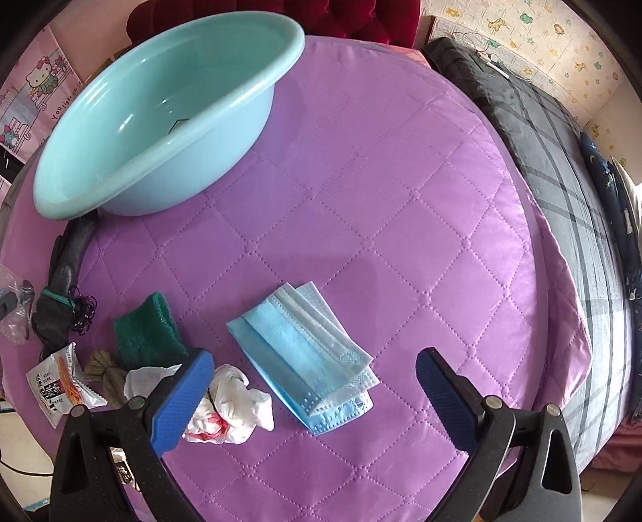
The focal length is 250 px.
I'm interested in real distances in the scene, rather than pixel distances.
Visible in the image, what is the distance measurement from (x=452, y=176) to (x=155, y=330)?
0.892 ft

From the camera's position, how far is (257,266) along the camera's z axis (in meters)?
0.170

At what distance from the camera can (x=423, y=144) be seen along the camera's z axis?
0.192 metres

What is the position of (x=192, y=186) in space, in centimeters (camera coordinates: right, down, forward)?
(-9.2, -6.8, 15.6)

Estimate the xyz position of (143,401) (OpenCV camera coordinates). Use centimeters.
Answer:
(-6.2, 4.4, 6.3)

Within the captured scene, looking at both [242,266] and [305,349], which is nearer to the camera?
[305,349]

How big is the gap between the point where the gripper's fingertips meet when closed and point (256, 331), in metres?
0.037

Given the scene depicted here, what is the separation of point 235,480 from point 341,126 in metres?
0.316

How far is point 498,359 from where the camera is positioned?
15.1cm

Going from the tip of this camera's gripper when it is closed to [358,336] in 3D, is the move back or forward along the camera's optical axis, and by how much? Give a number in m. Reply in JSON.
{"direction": "forward", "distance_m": 0.029}

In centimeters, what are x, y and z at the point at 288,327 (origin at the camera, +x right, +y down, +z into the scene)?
(-1.6, 2.8, 13.8)

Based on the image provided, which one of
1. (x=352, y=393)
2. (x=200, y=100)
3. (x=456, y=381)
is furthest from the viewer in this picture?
(x=200, y=100)

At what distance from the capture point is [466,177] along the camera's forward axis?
185 mm

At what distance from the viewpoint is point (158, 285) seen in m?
0.169

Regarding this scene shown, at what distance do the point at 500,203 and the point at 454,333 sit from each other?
0.456 feet

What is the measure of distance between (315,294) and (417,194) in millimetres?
116

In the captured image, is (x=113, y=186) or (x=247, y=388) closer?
(x=113, y=186)

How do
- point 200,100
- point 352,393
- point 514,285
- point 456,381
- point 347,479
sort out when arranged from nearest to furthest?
point 456,381
point 352,393
point 347,479
point 514,285
point 200,100

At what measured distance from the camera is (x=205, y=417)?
0.355 feet

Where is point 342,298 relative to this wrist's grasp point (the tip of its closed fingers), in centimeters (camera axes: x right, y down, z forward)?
(1.6, -2.3, 3.5)

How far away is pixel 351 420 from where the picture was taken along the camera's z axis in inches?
5.32

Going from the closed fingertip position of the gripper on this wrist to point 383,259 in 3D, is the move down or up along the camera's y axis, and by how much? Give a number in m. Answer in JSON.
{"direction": "up", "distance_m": 0.050}

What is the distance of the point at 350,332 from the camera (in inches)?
6.25

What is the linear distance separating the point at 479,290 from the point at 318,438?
0.162 metres

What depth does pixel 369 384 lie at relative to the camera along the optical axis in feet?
0.384

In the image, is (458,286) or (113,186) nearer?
(113,186)

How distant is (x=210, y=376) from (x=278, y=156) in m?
0.176
